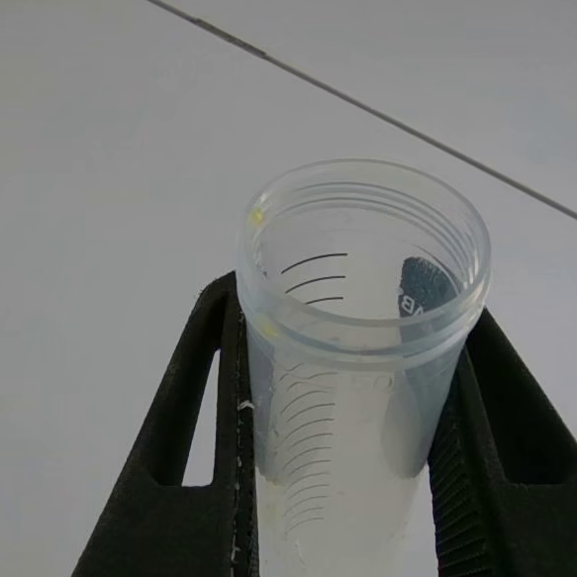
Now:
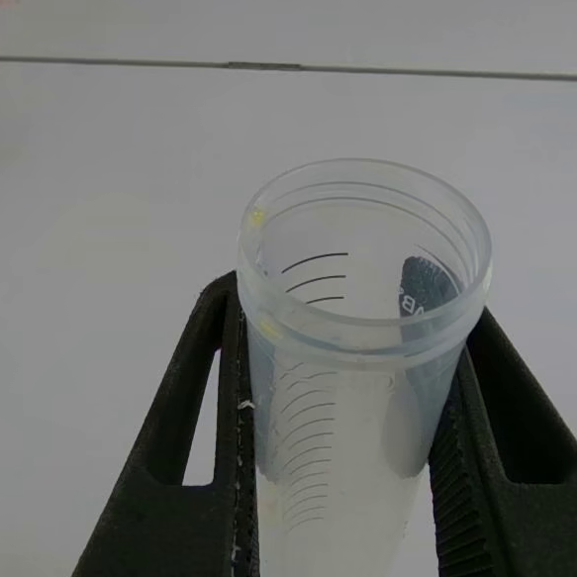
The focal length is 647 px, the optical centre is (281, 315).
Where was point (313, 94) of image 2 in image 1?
[267, 86]
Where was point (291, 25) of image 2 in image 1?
[268, 11]
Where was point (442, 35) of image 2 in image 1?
[399, 85]
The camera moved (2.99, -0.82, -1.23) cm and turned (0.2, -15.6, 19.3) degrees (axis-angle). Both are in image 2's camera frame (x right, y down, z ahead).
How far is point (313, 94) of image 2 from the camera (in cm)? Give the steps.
In image 1: (267, 86)
Lens distortion: small
Corrected for the turn = (267, 86) rotated by (-0.2, 15.6, -19.3) degrees = (366, 73)
Shift in x = 366 - 313 = 53 px
Pixels from centre = 366 - 281 = 85 px
Depth = (focal length * move right - pixels from centre * move ahead) / shift = (647 * 2.99 - 85 * (-1.23)) / 53 = (1934.53 - (-104.55)) / 53 = 2039.08 / 53 = 38.5 cm
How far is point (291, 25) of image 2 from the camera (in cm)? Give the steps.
In image 1: (268, 11)
Lens distortion: small
Corrected for the turn = (268, 11) rotated by (-0.2, 15.6, -19.3) degrees = (342, 3)
Shift in x = 342 - 291 = 51 px
Pixels from centre = 342 - 281 = 61 px
Depth = (focal length * move right - pixels from centre * move ahead) / shift = (647 * 2.99 - 61 * (-1.23)) / 51 = (1934.53 - (-75.03)) / 51 = 2009.56 / 51 = 39.4 cm
